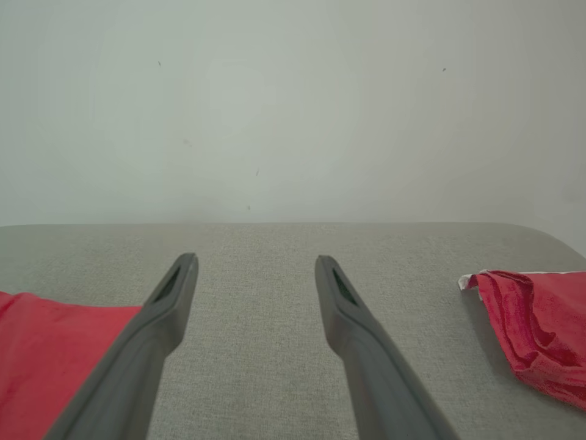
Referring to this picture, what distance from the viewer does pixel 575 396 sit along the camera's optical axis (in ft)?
0.704

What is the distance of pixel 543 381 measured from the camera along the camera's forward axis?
0.723 ft

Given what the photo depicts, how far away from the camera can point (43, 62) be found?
1.999 ft

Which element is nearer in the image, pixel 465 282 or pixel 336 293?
pixel 336 293

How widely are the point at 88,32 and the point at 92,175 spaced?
1.032ft

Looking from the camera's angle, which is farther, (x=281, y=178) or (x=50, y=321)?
(x=281, y=178)

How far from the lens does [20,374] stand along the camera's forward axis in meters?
0.197

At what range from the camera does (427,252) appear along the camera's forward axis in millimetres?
399

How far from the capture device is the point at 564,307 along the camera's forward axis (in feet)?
0.803

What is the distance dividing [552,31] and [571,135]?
0.204m

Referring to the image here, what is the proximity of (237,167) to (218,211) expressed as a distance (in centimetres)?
13.1

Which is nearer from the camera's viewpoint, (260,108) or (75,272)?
(75,272)

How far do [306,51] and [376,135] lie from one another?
21.6 cm

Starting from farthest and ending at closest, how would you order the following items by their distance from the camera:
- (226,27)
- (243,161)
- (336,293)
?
(243,161) → (226,27) → (336,293)

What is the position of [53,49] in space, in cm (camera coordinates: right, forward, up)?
(-50.8, 59.8, 36.6)

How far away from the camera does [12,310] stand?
0.840 feet

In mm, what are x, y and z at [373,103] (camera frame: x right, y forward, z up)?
(157, 636, 230)

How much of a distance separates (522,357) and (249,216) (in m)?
0.614

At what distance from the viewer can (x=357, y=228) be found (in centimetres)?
46.0

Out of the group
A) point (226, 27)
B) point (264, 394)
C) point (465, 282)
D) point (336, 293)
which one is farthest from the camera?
point (226, 27)

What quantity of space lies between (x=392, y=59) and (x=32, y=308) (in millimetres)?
673

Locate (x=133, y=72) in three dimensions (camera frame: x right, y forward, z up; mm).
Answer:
(-336, 616, 310)

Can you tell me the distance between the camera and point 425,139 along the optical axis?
0.664 m
